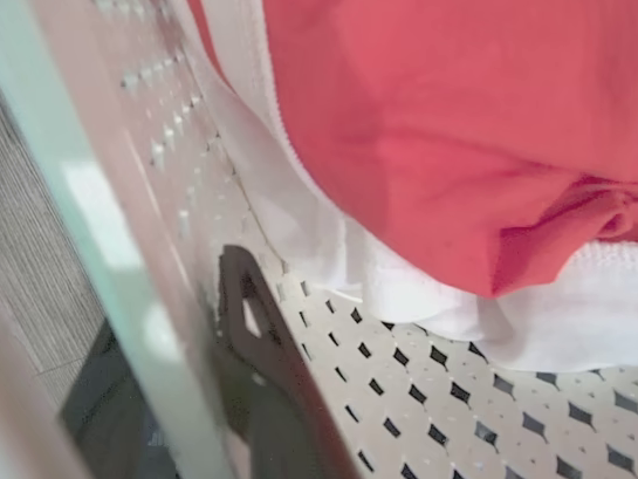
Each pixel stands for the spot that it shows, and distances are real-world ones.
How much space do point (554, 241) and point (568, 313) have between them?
0.075ft

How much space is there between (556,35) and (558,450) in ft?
0.333

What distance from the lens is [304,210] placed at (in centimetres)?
13.8

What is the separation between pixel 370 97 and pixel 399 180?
0.069 ft

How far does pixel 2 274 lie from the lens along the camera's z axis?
399 mm

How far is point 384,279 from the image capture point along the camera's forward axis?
145mm

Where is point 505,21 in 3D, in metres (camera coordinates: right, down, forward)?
(0.035, -0.042, 0.114)

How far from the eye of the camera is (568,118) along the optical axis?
0.414ft

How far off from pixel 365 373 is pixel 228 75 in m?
0.101

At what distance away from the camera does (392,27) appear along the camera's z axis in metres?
0.108

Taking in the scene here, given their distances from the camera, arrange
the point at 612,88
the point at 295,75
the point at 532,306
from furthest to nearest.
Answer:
the point at 532,306
the point at 612,88
the point at 295,75

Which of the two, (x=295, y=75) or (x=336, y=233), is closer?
(x=295, y=75)

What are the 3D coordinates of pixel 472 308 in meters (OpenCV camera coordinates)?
(0.040, 0.018, 0.166)

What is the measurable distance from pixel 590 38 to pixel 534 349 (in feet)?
0.269

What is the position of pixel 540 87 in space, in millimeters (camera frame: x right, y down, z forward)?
(43, -30, 121)

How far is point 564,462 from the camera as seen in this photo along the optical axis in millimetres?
158

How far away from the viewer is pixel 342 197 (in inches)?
4.67

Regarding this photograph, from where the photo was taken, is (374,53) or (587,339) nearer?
(374,53)

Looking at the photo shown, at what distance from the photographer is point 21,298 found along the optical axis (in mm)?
411

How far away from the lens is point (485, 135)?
122 millimetres

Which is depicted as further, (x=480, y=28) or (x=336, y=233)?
(x=336, y=233)

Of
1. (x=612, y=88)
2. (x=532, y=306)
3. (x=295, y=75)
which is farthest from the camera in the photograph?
(x=532, y=306)
